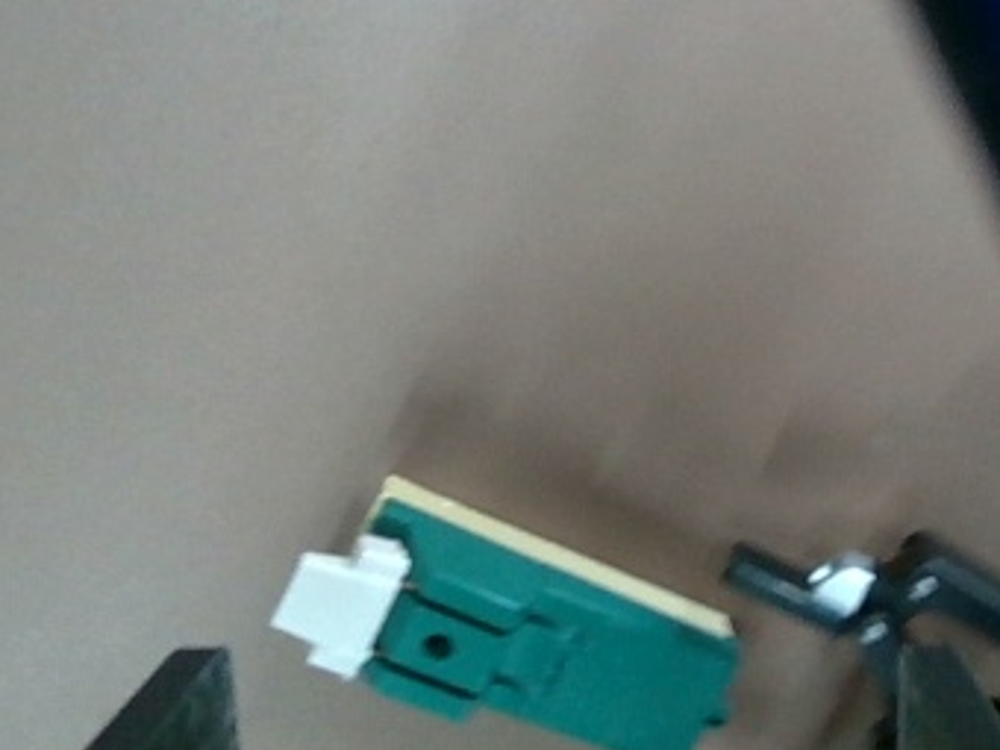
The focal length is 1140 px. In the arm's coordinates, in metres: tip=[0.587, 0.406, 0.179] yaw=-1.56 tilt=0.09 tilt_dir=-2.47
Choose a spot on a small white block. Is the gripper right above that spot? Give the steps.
Small white block: pixel (336, 601)
Going straight down, the gripper lands at: (566, 347)
Offset right in the image ≈ -0.064 m
Offset up in the image ≈ -0.056 m
Image right, in the arm's axes = (cos(yaw), sin(yaw)) = (cos(-1.56), sin(-1.56)) = (0.011, -1.000)
Image up, in the arm's axes = (-sin(yaw), cos(yaw)) = (1.000, 0.011)
Move = offset right × image right + offset up × image up = -0.064 × (0.011, -1.000) + (-0.056) × (1.000, 0.011) = (-0.057, 0.063) m
Goal = tip + move = (0.587, 0.406) + (-0.057, 0.063) = (0.530, 0.469) m
Distance to move = √((-0.057)² + 0.063²) = 0.085 m
Lined up (within 0.02 m)? 0.085 ≥ 0.02, so no
